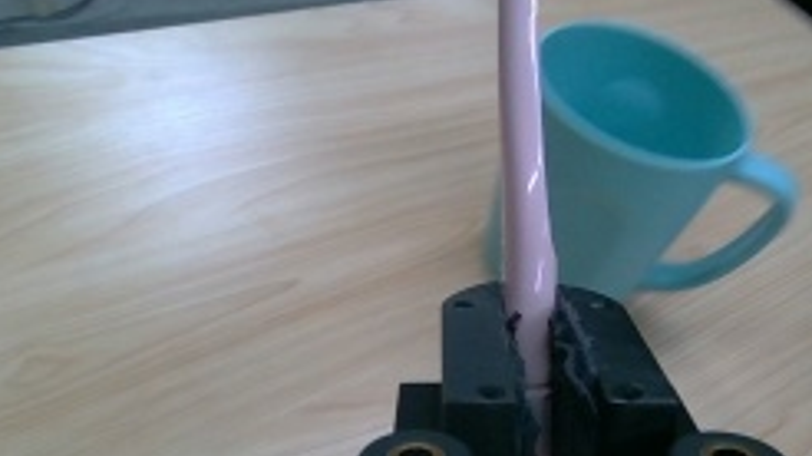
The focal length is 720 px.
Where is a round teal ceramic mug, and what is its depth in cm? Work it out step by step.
Pixel: (648, 127)
Endpoints: (650, 36), (685, 284)
Span in the image = √((685 - 650)² + (284 - 36)²) = 250 px
Real span ≈ 10.5 cm
Depth = focal length × real span / span in the image = 720 × 10.5 / 250 = 30.2 cm
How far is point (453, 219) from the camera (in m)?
0.349
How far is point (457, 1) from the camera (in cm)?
47.6
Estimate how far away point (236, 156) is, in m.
0.341
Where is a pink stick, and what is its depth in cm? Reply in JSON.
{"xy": [529, 262], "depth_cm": 9.9}
